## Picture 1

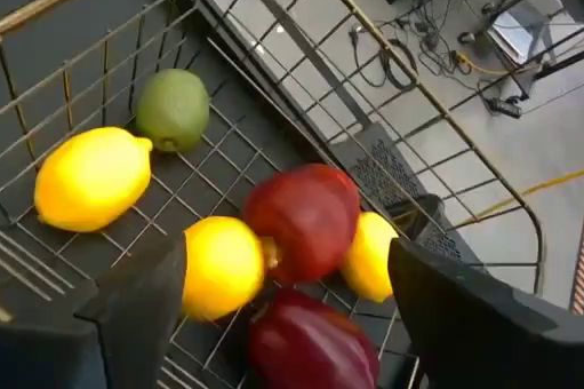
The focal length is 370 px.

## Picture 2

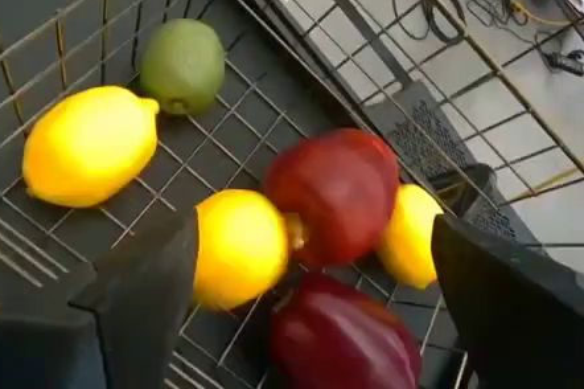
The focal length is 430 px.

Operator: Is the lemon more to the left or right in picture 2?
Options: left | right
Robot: left
